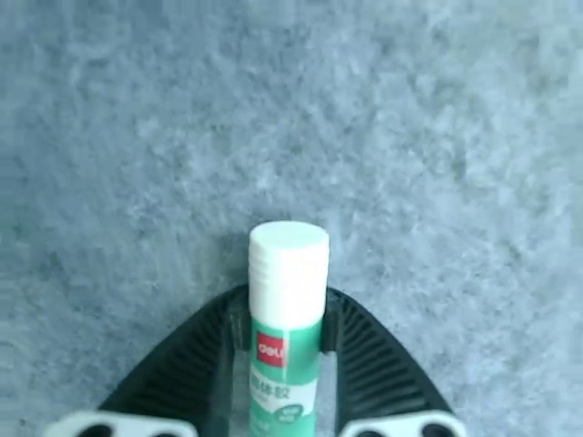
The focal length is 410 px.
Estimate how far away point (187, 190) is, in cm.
11.7
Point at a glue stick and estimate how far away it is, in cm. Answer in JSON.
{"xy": [288, 250], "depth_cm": 10.1}
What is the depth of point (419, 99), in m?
0.11
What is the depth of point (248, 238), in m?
0.12
